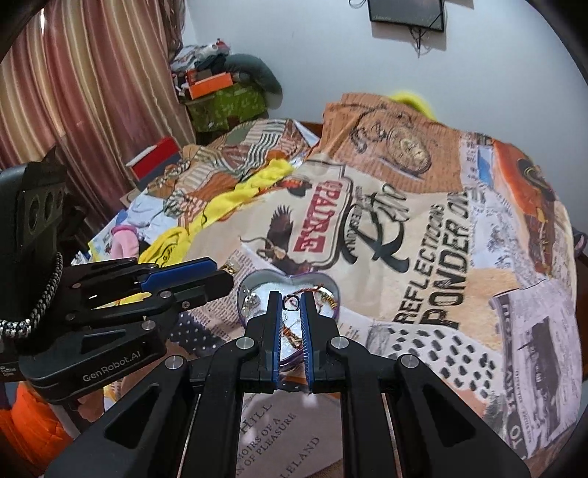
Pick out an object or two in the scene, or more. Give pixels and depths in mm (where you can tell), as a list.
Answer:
- small dark ring (290, 302)
- bedspread (441, 228): 261 mm

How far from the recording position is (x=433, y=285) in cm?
21.8

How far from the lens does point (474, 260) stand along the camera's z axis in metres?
0.215

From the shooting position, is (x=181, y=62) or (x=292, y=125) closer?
(x=292, y=125)

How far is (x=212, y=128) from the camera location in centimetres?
144.7

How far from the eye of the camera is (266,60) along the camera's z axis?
124.1 cm

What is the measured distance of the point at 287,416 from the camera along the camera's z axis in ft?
0.443

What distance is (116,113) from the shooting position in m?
1.075

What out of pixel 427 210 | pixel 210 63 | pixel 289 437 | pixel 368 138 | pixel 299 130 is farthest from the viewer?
pixel 210 63

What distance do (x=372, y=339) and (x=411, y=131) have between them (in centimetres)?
54.4

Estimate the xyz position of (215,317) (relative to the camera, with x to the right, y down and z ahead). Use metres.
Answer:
(-0.080, 0.083, 0.239)

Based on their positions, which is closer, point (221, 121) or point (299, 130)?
point (299, 130)

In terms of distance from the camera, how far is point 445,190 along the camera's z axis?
1.305ft

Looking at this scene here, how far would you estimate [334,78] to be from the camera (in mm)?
1136

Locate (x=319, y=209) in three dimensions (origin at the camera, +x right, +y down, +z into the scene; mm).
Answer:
(46, -47, 318)

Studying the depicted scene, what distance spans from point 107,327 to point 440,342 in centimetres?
23.2

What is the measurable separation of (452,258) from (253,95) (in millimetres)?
1640

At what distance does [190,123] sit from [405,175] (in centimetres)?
165.6
